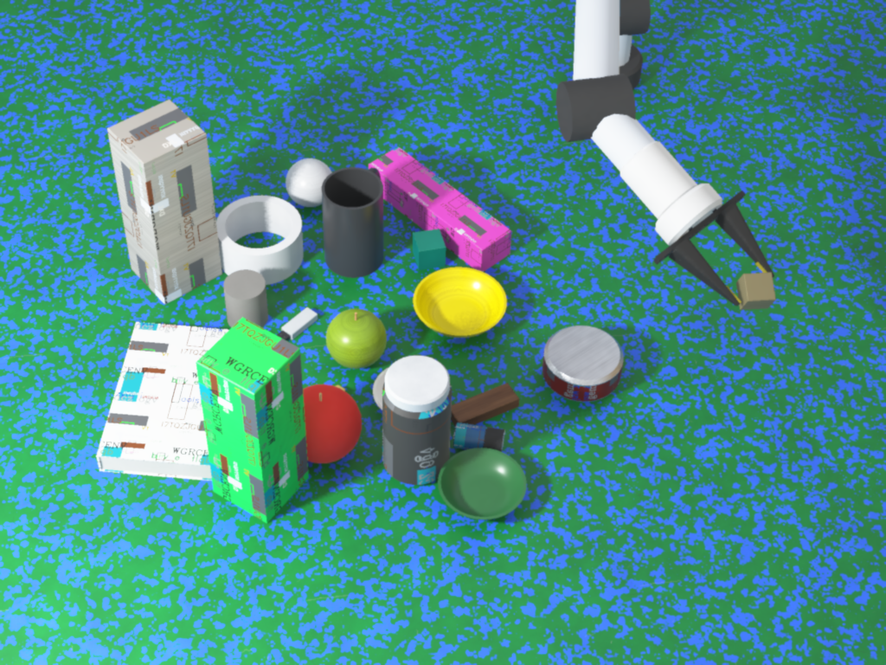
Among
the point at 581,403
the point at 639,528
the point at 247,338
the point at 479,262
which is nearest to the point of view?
the point at 247,338

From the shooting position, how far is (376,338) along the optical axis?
1.708m

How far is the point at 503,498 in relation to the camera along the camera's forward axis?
1.626m

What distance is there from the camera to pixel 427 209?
6.092 feet

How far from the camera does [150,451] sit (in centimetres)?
162.9

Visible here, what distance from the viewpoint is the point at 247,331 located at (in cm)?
150.5

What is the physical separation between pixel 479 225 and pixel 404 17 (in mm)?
447

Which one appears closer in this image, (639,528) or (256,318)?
(639,528)

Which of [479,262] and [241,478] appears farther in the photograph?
[479,262]

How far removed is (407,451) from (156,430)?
0.865ft

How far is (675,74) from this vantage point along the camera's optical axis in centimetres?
209.1

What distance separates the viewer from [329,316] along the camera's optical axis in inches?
70.57

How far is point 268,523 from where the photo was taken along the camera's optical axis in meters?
1.604

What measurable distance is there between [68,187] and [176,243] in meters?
0.246

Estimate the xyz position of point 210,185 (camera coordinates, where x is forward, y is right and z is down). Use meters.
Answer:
(1.728, -0.249, -0.157)

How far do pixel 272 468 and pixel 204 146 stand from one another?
14.17 inches

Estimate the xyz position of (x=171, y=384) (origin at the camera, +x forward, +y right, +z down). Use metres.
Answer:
(1.688, -0.284, 0.055)
